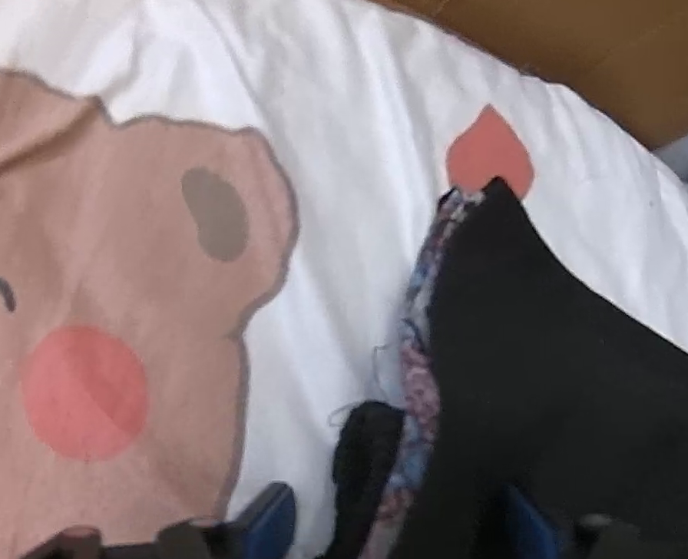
1. what's the gap in depth from the surface at [34, 0] to the surface at [553, 299]
Roughly is fine.
0.06 m
2. Estimate depth: the surface at [31, 140]. Roughly is fine.
0.15 m
3. In this picture, how far from the camera is the surface at [186, 443]? Roughly is fine.
0.14 m
